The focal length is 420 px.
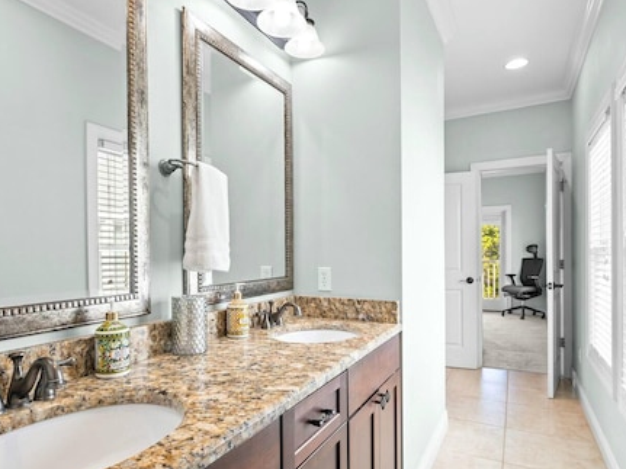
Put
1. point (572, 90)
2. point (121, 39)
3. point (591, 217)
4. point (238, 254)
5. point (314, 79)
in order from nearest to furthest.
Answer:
point (121, 39)
point (238, 254)
point (314, 79)
point (591, 217)
point (572, 90)

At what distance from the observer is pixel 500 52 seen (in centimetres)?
339

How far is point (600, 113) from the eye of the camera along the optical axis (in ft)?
8.48

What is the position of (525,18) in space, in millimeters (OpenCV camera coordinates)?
(1420, -1447, 2948)

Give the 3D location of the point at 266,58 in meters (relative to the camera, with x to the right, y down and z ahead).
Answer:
(-0.23, -0.83, 2.03)

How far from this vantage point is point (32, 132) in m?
1.02

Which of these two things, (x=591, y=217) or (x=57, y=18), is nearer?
(x=57, y=18)

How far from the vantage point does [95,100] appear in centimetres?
117

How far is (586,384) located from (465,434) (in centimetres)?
109

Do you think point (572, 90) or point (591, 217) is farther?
point (572, 90)

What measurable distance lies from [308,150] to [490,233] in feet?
26.4

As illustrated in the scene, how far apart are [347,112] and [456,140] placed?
2.85 meters

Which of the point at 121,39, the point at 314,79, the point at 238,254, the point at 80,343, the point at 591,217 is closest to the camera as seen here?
the point at 80,343

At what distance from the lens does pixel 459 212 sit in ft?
14.1

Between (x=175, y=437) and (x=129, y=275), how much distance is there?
669 millimetres

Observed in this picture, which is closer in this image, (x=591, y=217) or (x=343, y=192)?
(x=343, y=192)

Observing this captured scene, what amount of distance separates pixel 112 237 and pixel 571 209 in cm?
391

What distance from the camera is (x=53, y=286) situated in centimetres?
104

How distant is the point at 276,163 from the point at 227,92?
424 millimetres

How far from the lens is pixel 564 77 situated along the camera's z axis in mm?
3835

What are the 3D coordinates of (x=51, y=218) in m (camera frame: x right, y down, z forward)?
(-0.68, -0.04, 1.05)

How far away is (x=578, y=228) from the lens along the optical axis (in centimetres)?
350

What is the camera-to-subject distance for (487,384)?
3764mm
